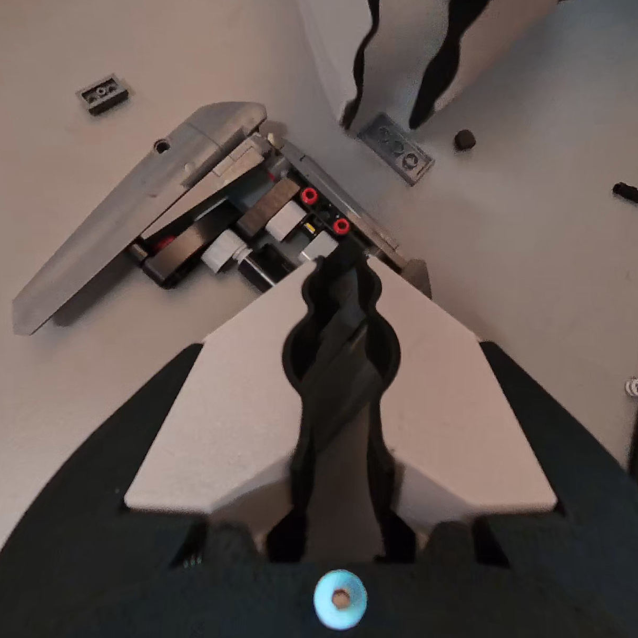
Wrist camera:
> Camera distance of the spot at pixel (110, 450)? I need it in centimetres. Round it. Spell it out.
Seven centimetres
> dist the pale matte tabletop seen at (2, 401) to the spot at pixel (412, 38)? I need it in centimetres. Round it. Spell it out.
Twenty-two centimetres
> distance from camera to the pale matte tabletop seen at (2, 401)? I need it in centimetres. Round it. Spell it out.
Fourteen centimetres
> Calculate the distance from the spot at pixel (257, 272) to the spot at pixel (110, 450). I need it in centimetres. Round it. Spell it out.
Nine centimetres
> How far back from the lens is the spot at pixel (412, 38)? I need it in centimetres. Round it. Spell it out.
Nineteen centimetres
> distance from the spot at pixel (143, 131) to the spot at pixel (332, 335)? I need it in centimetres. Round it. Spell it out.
Eleven centimetres
